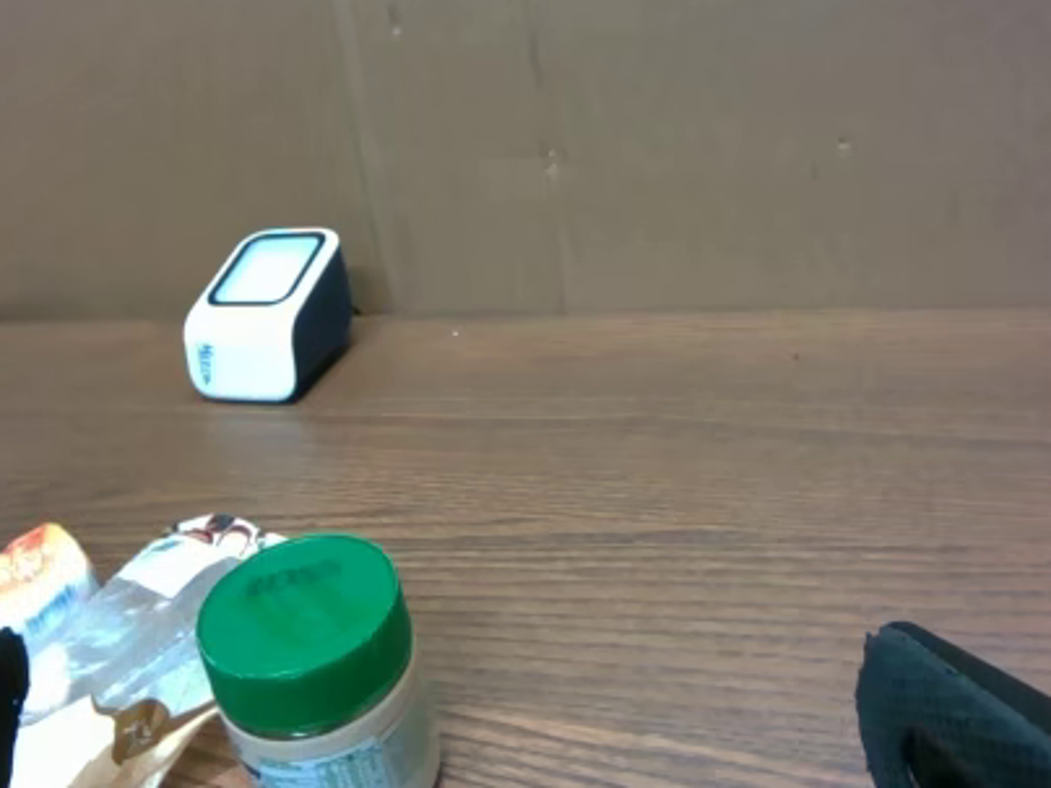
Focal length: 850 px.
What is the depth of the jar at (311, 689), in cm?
25.5
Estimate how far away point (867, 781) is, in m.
0.27
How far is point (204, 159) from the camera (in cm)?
70.6
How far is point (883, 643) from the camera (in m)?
0.09
